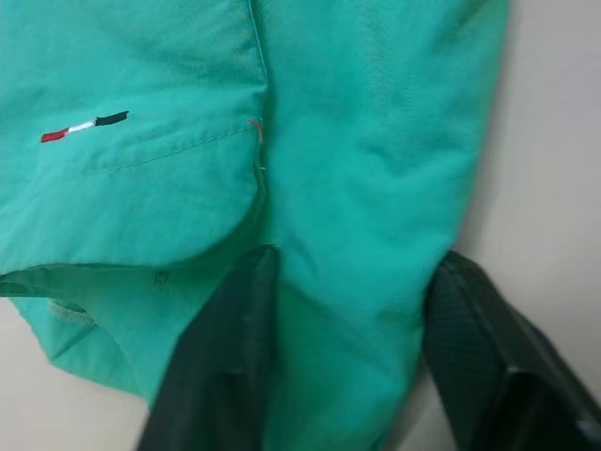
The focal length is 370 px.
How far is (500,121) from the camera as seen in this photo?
0.08 meters

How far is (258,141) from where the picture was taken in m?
0.10

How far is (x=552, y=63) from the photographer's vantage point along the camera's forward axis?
0.08m

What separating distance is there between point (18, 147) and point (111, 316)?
80 millimetres

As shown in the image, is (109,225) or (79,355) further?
(79,355)

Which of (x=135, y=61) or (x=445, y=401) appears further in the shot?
(x=135, y=61)

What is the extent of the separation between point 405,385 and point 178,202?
0.07m

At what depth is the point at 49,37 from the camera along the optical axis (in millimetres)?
136

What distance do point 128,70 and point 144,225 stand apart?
2.31 inches

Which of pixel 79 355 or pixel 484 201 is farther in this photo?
pixel 79 355

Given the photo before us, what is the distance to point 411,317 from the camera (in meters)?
0.08

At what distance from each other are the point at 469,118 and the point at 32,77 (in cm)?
15.4

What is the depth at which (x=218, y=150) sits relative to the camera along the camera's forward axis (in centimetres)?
9.6

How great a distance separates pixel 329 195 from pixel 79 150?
77mm

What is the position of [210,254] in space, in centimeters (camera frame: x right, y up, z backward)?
(-2.3, -0.8, -9.7)

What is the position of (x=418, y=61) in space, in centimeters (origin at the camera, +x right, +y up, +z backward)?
(2.6, 3.6, -8.0)

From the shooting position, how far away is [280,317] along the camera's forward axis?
9.1cm

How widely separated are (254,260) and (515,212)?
6.3 centimetres

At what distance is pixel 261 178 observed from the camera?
0.325 ft

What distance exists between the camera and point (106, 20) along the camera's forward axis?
4.84 inches

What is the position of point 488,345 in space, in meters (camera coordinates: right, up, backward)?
(0.033, -0.021, -0.063)
